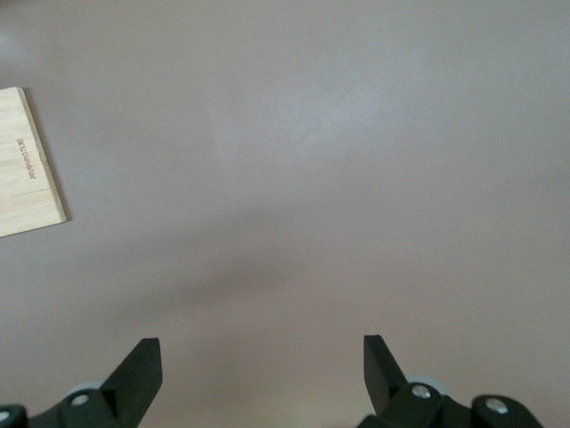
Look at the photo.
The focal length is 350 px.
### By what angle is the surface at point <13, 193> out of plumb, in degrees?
Approx. 88 deg.

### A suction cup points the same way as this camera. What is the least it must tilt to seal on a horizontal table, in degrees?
Approx. 9 deg.

